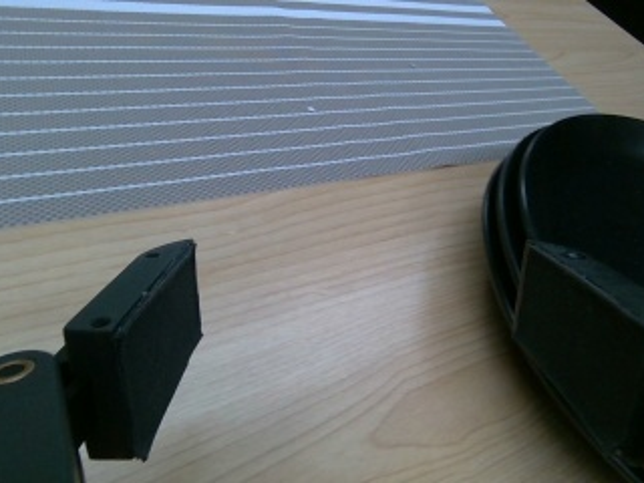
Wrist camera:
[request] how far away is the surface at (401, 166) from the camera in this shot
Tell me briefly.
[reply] Around 9.4 inches.
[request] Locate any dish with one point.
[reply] (638, 190)
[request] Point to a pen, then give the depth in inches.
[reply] This photo doesn't show any pen.
